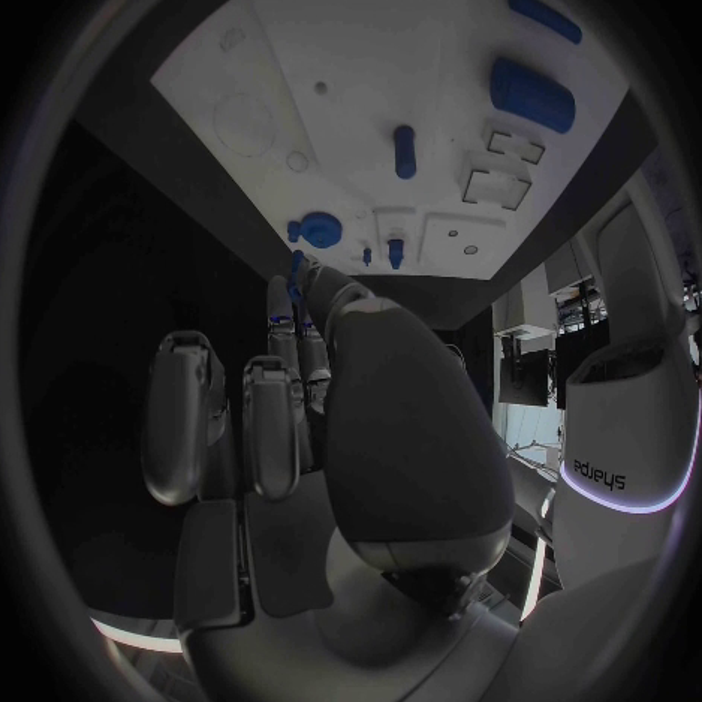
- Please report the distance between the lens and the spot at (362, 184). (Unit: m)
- ~0.190m
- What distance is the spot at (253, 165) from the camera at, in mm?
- ~166mm
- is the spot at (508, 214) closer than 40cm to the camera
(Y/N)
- Y
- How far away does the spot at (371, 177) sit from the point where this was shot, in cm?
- ~17.8cm
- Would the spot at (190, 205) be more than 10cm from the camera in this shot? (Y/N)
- Y
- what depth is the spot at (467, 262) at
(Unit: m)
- ~0.302m
